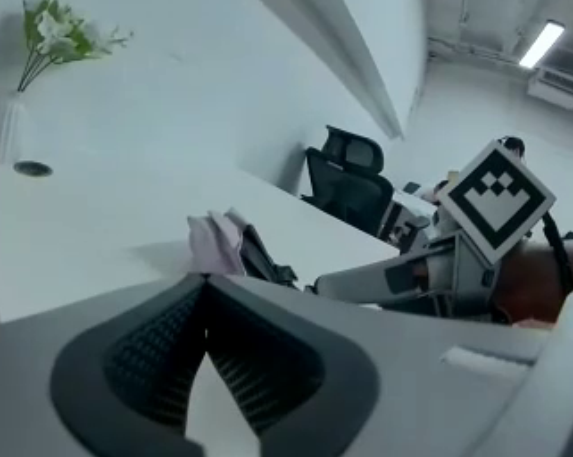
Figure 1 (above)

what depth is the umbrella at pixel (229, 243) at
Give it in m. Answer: 0.29
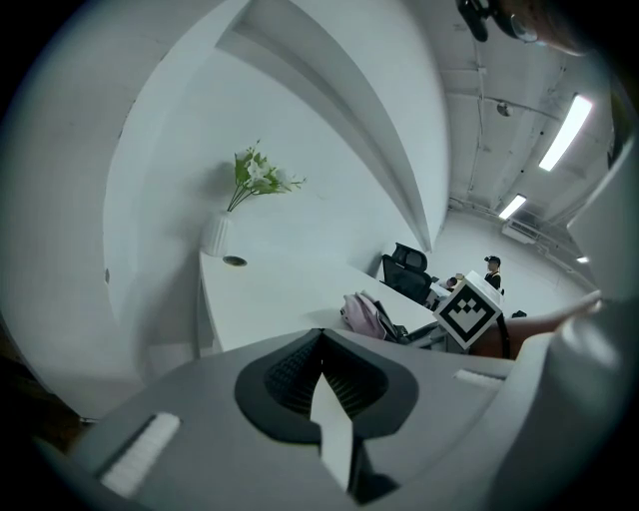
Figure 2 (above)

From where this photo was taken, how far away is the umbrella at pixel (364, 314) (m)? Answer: 0.25
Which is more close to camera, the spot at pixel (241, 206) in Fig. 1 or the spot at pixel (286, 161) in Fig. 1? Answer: spot at pixel (241, 206) in Fig. 1
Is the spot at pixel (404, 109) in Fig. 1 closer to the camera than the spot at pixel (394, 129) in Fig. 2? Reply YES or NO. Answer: NO
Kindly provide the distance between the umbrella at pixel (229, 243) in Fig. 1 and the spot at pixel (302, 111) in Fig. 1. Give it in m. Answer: 1.07
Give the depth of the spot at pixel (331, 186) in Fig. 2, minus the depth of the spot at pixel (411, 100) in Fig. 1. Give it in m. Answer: -2.96
